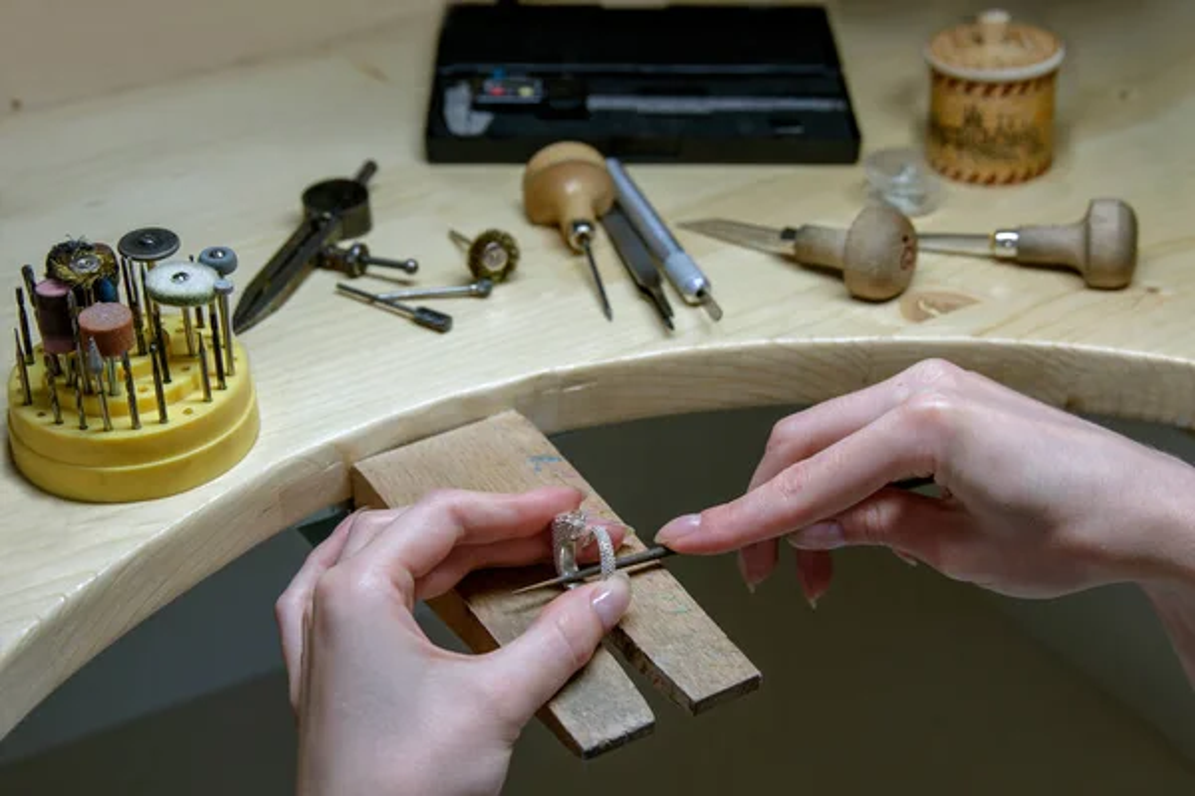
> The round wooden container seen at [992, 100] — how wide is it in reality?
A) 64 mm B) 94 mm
A)
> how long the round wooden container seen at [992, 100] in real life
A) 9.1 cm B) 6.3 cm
A)
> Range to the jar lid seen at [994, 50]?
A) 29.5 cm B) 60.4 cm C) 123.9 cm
C)
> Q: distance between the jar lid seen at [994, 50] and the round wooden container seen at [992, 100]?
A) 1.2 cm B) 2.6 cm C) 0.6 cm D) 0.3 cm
B)
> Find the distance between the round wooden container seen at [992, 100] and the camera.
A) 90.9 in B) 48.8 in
B)
